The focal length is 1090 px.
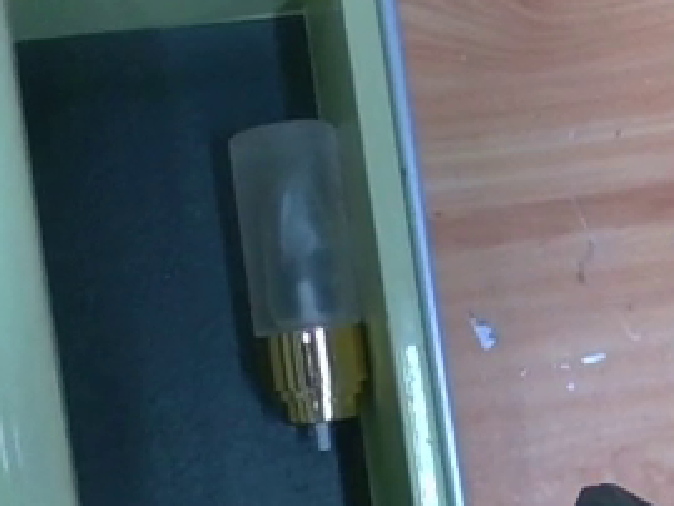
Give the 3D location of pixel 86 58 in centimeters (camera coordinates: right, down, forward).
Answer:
(-9.0, -6.8, 38.8)

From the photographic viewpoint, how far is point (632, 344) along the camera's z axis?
1.343 ft

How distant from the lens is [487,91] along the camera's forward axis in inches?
16.26

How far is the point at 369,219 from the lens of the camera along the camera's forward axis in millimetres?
342

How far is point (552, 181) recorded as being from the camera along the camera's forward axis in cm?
41.2

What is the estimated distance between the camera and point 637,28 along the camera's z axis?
1.378 ft

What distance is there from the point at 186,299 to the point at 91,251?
0.124ft

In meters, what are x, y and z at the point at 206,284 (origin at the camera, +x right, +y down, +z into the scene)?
(-0.048, 0.012, 0.389)

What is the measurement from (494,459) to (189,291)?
0.129m

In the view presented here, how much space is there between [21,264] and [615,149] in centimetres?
25.9

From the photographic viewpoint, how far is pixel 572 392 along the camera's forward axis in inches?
15.97

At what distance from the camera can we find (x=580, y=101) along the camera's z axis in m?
0.416

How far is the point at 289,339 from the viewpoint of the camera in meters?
0.356

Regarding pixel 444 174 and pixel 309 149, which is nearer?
pixel 309 149

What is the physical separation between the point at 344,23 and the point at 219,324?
115 millimetres

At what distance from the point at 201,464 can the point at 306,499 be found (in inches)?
1.57

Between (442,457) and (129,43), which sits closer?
(442,457)

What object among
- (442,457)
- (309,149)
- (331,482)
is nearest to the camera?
(442,457)

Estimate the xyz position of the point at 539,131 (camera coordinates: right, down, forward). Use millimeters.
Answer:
(74, -44, 413)

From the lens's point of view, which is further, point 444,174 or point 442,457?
point 444,174

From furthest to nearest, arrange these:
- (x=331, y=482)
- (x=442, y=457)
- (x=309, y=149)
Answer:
(x=331, y=482) > (x=309, y=149) > (x=442, y=457)

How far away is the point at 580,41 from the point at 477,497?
17.4 cm

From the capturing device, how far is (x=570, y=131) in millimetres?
414
